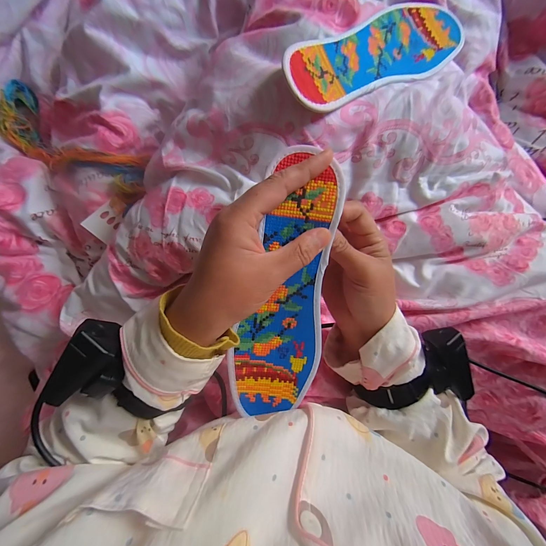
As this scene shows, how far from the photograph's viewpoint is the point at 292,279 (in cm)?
21.1

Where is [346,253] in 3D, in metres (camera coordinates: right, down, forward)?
(0.063, -0.016, 0.223)

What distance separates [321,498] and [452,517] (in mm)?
100

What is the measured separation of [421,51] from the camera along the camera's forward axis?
0.287 meters

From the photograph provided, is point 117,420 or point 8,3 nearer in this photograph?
point 117,420

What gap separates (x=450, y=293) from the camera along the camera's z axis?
0.319 meters

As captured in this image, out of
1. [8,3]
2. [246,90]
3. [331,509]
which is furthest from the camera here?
[8,3]

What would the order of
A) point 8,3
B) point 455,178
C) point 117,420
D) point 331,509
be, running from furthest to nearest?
point 8,3
point 455,178
point 117,420
point 331,509

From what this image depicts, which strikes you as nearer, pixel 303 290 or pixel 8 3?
pixel 303 290

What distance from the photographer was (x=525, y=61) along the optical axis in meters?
0.413

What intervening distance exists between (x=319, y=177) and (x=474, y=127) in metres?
0.258

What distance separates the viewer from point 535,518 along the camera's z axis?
0.396 metres

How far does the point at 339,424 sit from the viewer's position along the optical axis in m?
0.228

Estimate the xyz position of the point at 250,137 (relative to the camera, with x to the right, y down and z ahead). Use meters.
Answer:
(-0.022, -0.130, 0.251)

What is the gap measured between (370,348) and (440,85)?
287mm

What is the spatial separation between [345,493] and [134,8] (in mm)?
592

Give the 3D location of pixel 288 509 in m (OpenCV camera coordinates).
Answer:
(0.011, 0.167, 0.184)

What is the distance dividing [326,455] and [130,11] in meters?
0.564

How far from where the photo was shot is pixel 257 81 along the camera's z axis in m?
0.244

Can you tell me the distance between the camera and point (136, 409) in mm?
217

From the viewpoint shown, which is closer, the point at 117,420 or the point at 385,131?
the point at 117,420

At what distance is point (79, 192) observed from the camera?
1.247 ft

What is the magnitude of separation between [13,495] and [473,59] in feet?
2.250
